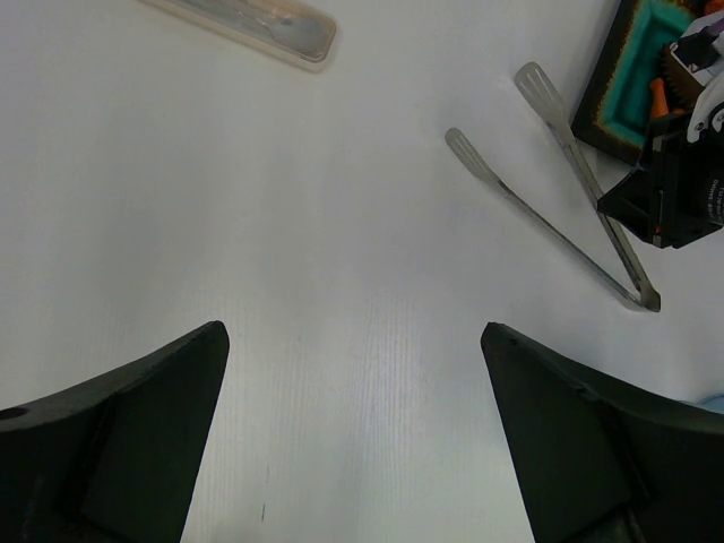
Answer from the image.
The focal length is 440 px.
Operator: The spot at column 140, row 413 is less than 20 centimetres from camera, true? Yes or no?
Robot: Yes
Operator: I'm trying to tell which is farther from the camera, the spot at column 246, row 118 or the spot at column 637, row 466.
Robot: The spot at column 246, row 118
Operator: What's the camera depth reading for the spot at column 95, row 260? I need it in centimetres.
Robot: 37.9 centimetres
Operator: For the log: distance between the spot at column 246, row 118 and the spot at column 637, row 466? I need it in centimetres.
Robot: 40.5 centimetres
